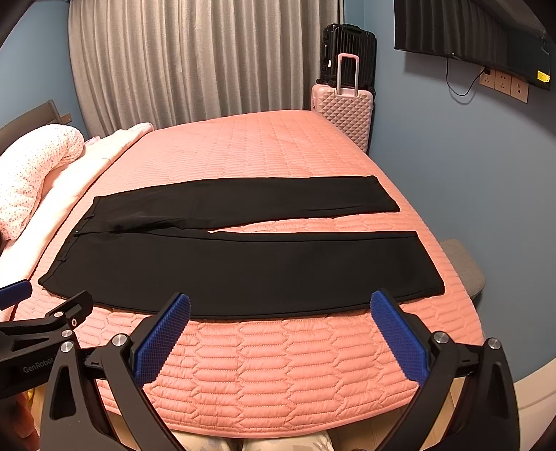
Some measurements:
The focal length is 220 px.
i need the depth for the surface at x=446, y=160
89.8 cm

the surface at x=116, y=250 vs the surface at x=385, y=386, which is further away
the surface at x=116, y=250

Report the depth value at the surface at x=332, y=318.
31.1 cm

